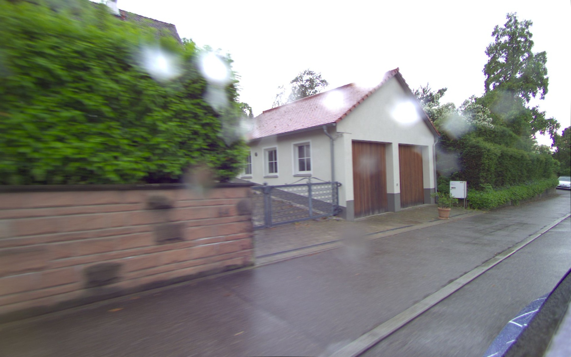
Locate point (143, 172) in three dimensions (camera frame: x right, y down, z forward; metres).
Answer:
(-1.96, -0.04, 4.17)

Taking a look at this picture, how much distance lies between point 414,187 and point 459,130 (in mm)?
3834

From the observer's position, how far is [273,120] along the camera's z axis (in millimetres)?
14514

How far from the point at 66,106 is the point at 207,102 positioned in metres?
1.83

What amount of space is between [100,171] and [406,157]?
12664mm

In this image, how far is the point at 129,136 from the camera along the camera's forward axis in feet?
12.8

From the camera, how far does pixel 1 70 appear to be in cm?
307

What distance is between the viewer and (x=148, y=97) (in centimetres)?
393

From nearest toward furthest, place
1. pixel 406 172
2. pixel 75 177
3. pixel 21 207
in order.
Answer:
pixel 21 207 → pixel 75 177 → pixel 406 172

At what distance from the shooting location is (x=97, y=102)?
11.8 ft

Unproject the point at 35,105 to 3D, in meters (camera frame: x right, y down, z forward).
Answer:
(-2.67, -0.72, 3.20)

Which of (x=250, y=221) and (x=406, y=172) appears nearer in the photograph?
(x=250, y=221)

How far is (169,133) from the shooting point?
4.26m

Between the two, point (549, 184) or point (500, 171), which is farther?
point (549, 184)

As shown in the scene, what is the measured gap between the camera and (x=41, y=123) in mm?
3322

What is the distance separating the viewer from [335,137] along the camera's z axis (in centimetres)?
987

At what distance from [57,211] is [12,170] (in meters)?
0.59

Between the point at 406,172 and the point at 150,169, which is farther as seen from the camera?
the point at 406,172

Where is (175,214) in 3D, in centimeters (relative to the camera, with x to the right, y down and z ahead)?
(-146, 53, 408)

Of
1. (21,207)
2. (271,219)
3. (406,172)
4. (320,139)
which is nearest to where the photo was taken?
(21,207)

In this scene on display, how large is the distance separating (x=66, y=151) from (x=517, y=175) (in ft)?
72.3

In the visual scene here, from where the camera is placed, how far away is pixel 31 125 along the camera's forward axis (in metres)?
3.12

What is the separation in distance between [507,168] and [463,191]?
16.2 feet
